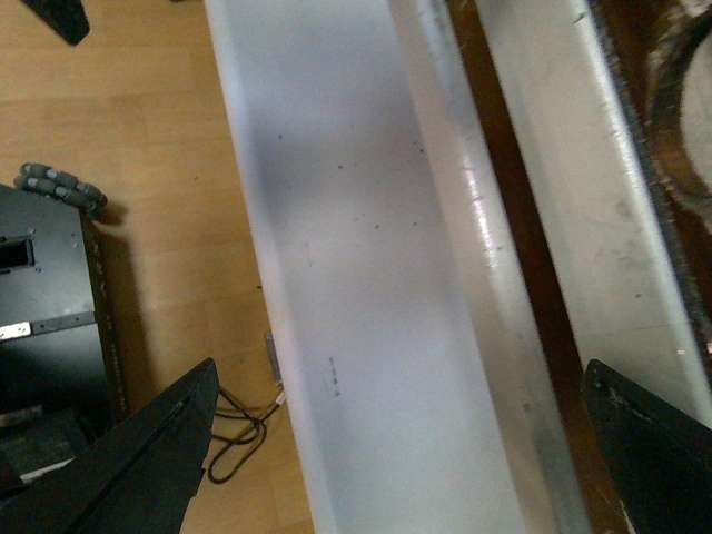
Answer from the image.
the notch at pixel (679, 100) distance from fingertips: 8.1 cm
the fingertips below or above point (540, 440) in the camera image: above
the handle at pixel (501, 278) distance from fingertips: 4.0 cm
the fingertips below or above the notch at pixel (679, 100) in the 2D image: below
